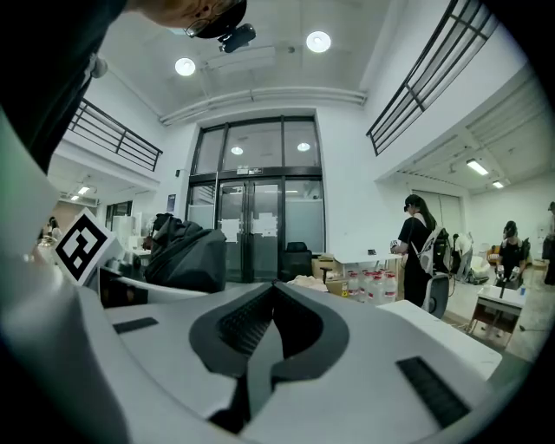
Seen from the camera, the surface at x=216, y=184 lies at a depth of 310.3 centimeters.
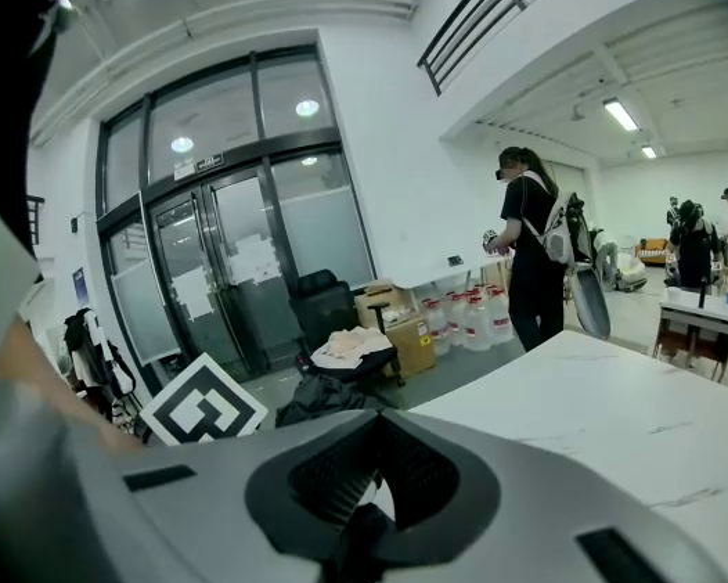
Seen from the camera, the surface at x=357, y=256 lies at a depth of 253.7 centimeters.
